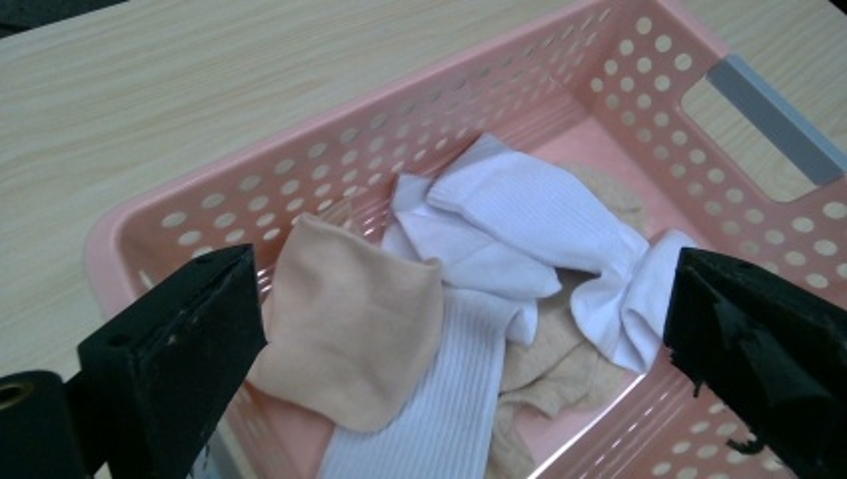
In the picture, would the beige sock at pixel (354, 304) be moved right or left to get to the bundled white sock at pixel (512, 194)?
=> right
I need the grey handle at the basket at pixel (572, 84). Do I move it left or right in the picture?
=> left
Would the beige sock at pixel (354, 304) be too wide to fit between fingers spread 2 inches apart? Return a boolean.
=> true
